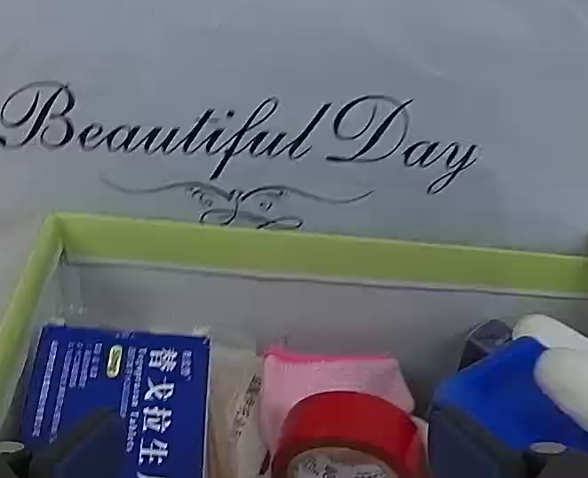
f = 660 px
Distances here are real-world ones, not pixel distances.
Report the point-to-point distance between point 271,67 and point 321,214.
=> approx. 60 millimetres
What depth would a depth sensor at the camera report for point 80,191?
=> approx. 236 millimetres
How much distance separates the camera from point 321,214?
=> approx. 248 millimetres
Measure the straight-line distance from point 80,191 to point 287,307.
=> approx. 93 millimetres
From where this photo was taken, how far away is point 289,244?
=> approx. 249 millimetres
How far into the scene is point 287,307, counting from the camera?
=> approx. 263 millimetres
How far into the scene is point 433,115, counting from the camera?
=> approx. 229 millimetres
